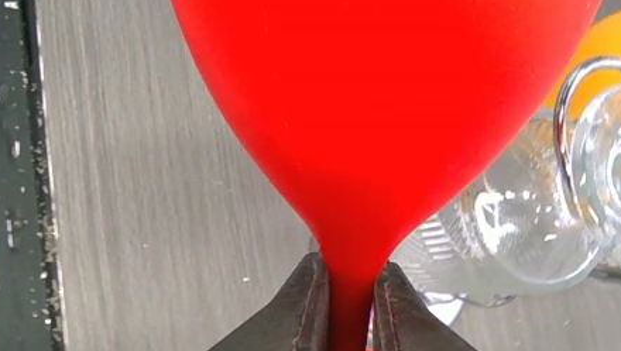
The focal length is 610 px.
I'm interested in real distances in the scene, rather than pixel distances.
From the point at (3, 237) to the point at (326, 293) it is 36.5 centimeters.
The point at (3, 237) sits 42.1 centimeters from the camera.
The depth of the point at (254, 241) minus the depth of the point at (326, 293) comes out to 36.0 centimeters.
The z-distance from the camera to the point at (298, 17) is 8.3 centimeters.
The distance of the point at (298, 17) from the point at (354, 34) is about 0.8 centimeters.
